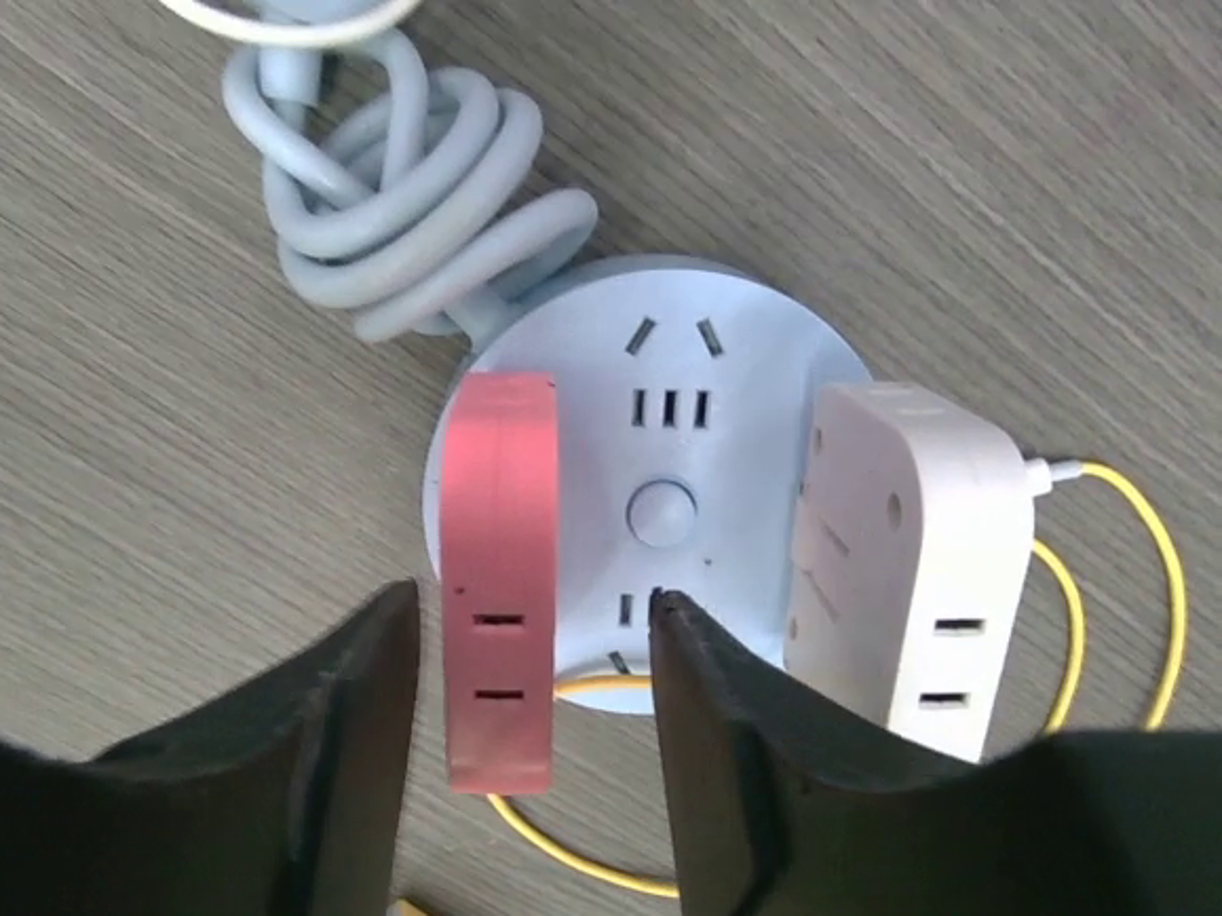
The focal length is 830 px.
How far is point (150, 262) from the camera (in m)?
0.181
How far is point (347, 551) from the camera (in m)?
0.206
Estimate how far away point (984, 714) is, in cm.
12.5
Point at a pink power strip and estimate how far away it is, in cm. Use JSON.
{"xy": [501, 475], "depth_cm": 11.3}
